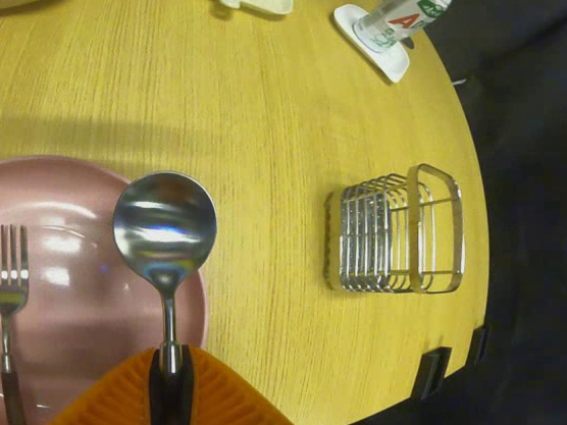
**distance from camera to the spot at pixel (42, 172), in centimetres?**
It's about 16.0 cm away.

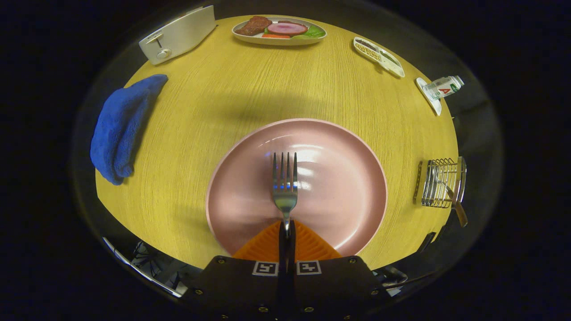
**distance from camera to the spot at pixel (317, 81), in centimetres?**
It's about 17.9 cm away.

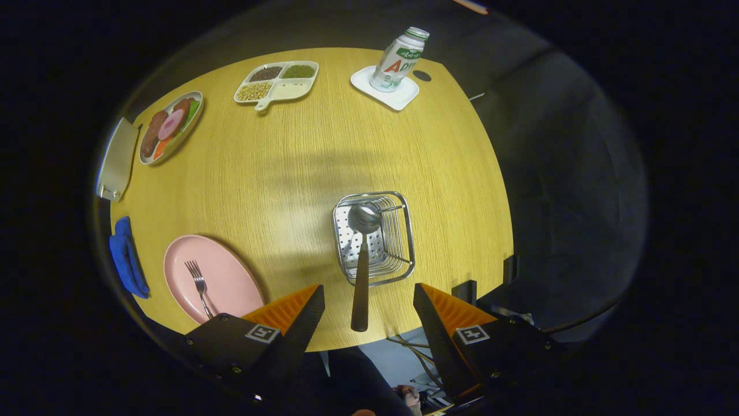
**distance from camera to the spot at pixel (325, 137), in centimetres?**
It's about 28.7 cm away.

